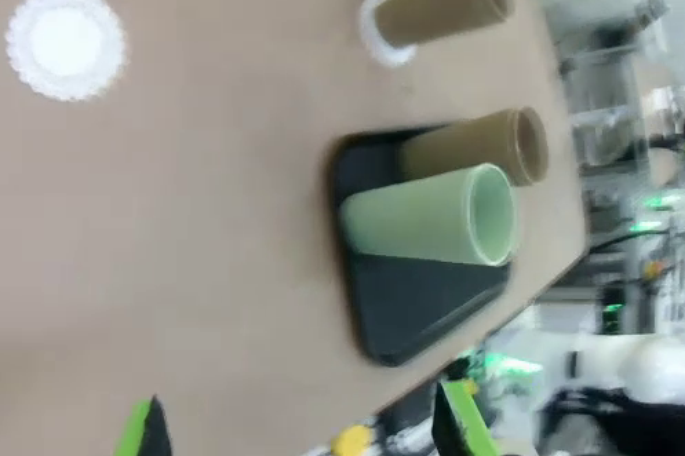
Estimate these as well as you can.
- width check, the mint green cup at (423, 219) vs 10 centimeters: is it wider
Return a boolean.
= False
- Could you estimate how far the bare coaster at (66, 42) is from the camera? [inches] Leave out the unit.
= 13.8
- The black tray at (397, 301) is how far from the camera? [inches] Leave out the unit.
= 21.9
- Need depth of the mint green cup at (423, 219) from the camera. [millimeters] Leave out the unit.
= 419
